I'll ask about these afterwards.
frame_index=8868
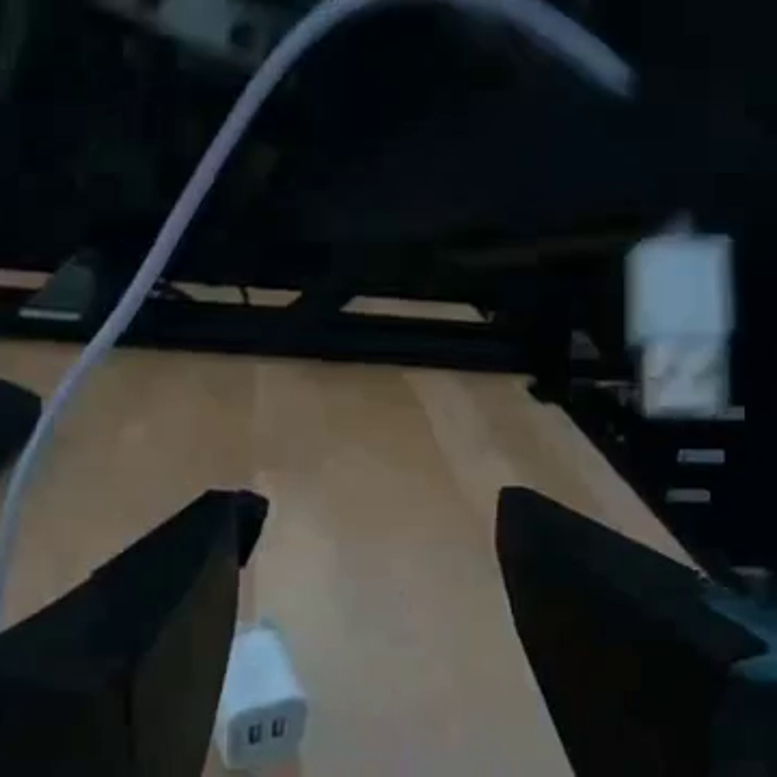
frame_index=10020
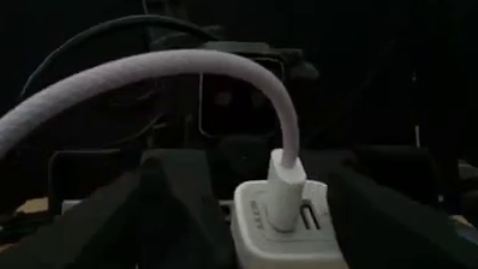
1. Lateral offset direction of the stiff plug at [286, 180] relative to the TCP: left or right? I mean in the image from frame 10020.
Right for the stiff plug at [286, 180].
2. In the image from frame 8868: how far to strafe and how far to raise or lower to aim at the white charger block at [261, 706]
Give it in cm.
2.4 cm left and 12.9 cm down should do it.
